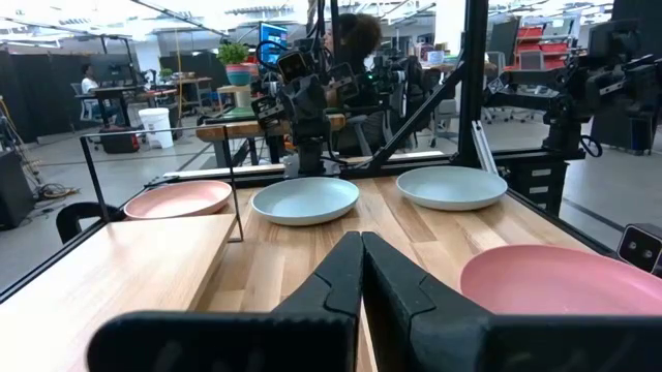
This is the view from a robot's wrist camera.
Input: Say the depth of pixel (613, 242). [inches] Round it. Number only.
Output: 77
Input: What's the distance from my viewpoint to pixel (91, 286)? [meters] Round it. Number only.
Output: 0.36
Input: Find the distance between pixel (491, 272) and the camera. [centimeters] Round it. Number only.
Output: 38
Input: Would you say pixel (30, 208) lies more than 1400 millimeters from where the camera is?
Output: Yes
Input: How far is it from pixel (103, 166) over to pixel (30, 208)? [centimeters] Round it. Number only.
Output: 107
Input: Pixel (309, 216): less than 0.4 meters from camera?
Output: No
